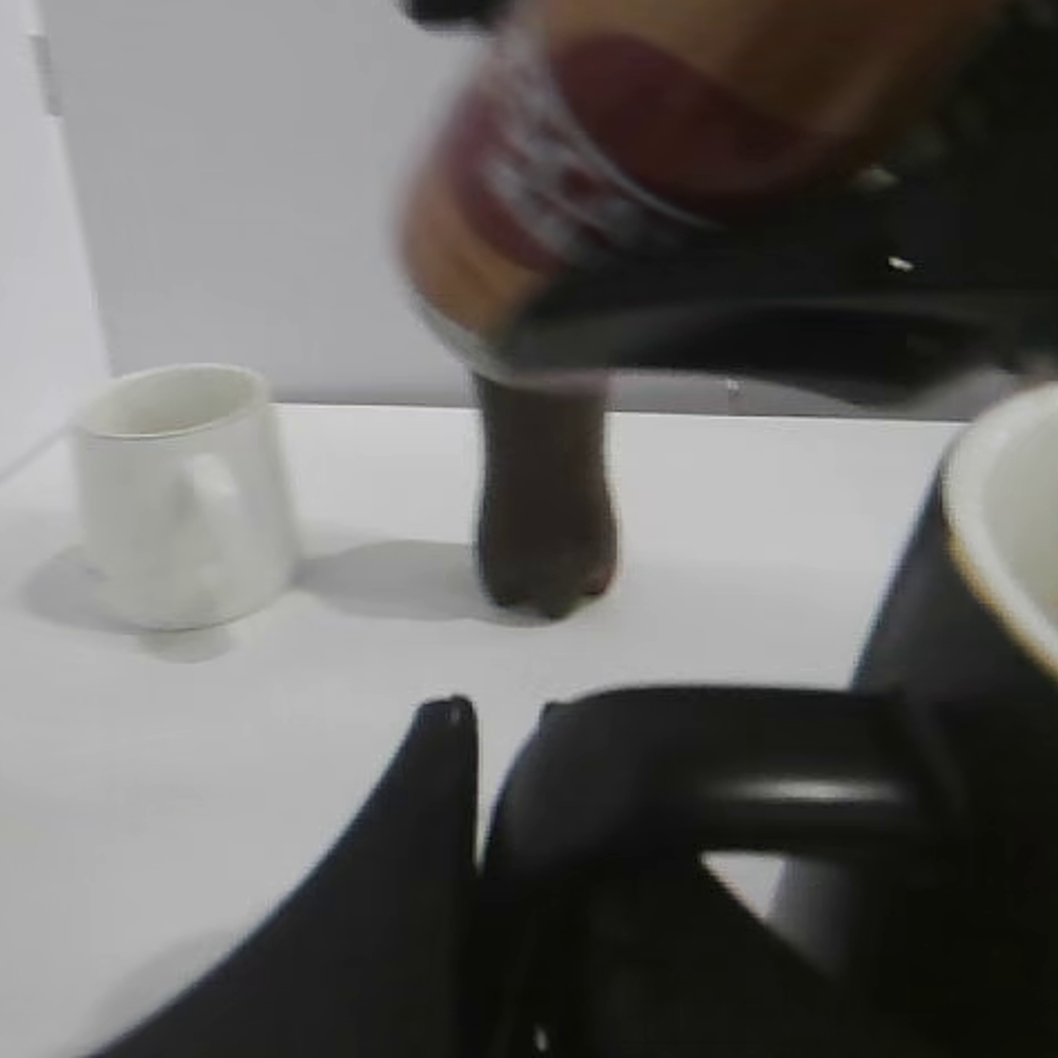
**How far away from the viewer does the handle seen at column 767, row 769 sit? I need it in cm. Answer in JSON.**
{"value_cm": 7.2}

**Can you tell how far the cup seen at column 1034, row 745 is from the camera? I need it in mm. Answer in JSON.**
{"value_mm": 69}

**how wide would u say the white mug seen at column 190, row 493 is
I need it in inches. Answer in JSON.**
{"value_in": 3.3}

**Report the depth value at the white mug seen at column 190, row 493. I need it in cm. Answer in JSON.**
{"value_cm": 42.6}

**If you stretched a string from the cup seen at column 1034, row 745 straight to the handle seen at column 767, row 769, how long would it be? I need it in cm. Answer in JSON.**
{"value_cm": 1.6}

